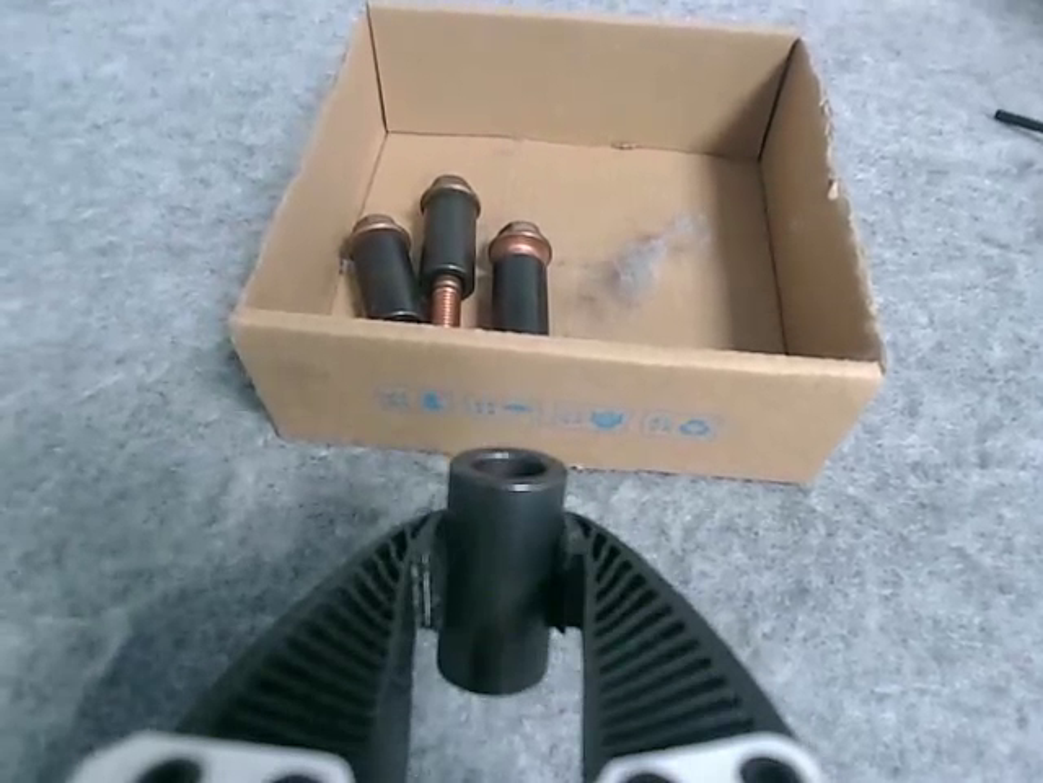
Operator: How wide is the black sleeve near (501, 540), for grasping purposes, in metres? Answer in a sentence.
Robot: The width across the black sleeve near (501, 540) works out to 0.021 m.
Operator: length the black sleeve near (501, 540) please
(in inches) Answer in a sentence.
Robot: From one end to the other, the black sleeve near (501, 540) is roughly 1.6 in.
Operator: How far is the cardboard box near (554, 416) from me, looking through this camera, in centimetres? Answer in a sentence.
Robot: From where the picture was taken, the cardboard box near (554, 416) is about 18.6 cm away.
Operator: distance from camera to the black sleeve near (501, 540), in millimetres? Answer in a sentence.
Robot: The distance between the lens and the black sleeve near (501, 540) is 114 mm.
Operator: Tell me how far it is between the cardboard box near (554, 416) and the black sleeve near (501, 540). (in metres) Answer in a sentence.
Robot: In the real scene, the cardboard box near (554, 416) and the black sleeve near (501, 540) are separated by 0.075 m, point to point.
